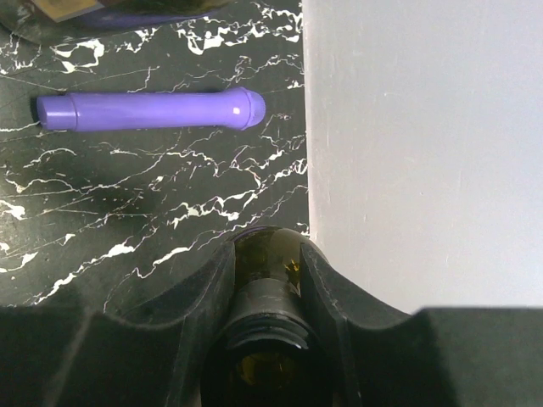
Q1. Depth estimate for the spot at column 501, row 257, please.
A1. ~451 millimeters

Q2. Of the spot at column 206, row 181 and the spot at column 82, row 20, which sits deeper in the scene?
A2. The spot at column 206, row 181

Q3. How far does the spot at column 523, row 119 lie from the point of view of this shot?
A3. ~382 millimeters

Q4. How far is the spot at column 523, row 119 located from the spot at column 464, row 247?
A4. ~187 millimeters

